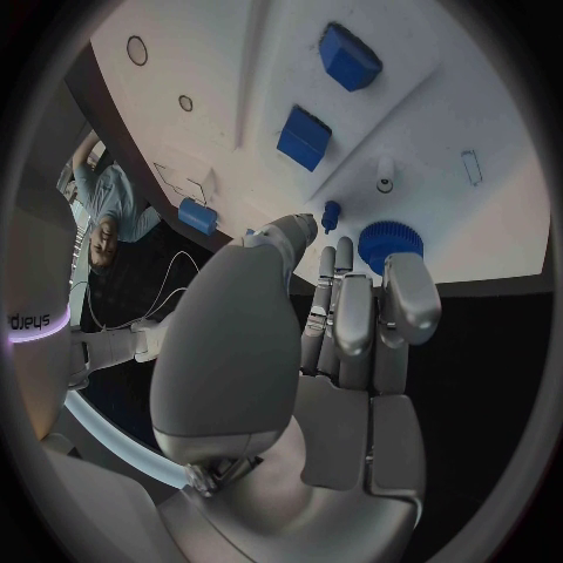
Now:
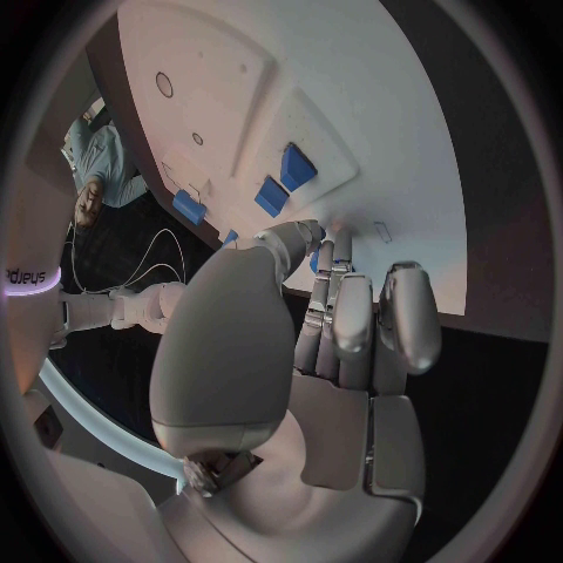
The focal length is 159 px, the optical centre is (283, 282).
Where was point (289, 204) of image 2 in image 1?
[332, 149]
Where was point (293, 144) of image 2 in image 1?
[336, 25]
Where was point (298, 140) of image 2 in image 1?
[343, 14]
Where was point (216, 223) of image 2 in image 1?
[229, 229]
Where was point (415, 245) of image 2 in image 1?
[509, 183]
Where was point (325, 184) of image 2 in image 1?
[394, 89]
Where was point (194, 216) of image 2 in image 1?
[203, 224]
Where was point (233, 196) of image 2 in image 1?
[245, 179]
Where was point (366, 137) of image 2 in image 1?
out of view
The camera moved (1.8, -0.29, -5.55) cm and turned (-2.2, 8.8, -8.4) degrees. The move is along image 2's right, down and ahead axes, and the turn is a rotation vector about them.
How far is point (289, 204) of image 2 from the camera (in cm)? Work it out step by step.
Same point in image 1: (332, 149)
Lens distortion: too large to triangulate
Estimated depth ≈ 12.9 cm
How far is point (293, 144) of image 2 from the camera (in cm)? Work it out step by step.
Same point in image 1: (336, 25)
Lens distortion: too large to triangulate
Estimated depth ≈ 8.0 cm
